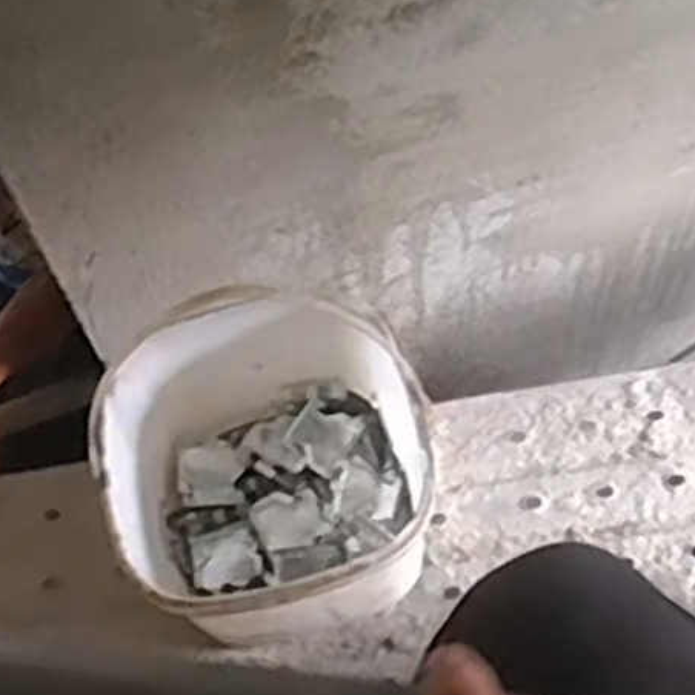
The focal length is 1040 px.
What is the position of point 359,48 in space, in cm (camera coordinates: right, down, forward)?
(0.9, -22.3, 76.9)

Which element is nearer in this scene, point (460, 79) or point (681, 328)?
point (460, 79)

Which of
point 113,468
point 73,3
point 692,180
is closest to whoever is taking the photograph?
point 73,3

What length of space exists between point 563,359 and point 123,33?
0.795m

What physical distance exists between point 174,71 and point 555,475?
44.6cm

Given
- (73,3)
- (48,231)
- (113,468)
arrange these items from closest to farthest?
(73,3)
(113,468)
(48,231)

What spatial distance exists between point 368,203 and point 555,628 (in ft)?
1.630

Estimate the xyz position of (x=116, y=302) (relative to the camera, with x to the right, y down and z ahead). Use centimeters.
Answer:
(-19.9, -3.9, 90.3)

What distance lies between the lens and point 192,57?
0.726 meters

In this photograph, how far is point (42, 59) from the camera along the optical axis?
665 mm

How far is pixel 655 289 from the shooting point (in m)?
1.242

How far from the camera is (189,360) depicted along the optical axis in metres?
0.818

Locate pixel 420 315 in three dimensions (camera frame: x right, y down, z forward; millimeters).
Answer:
(79, -34, 1123)

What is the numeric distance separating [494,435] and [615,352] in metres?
0.515

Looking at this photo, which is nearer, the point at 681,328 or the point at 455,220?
the point at 455,220

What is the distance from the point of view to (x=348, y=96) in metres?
0.806

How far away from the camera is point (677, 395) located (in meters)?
0.894

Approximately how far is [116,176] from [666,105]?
0.511 m

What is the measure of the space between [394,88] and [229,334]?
0.233 meters

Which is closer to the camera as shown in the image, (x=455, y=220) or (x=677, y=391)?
(x=677, y=391)

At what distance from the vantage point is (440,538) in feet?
2.811

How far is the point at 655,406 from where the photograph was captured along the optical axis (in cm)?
89.3

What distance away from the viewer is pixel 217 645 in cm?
80.8
